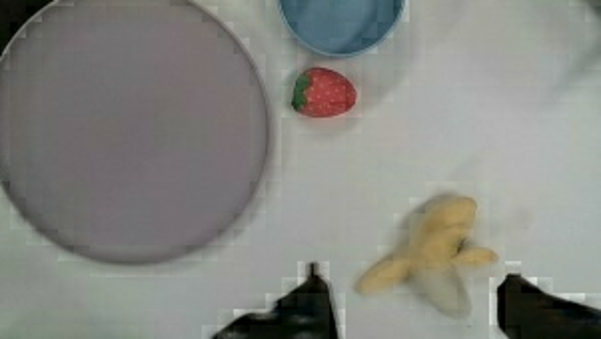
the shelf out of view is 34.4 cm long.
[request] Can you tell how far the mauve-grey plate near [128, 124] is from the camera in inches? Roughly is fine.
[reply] 22
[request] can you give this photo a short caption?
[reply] a robot gripper hovers near toy-like fruit and some dishes.
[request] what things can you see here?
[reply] there's a big round plate, a blue bowl or cup, a strawberry, a peeled plush-looking banana and dark gripper fingers.
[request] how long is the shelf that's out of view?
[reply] the shelf is 34.4 cm long.
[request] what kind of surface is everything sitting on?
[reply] a plain whitish surface
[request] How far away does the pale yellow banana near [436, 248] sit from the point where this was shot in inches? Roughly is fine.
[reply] 23
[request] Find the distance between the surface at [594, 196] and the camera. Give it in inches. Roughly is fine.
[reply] 23
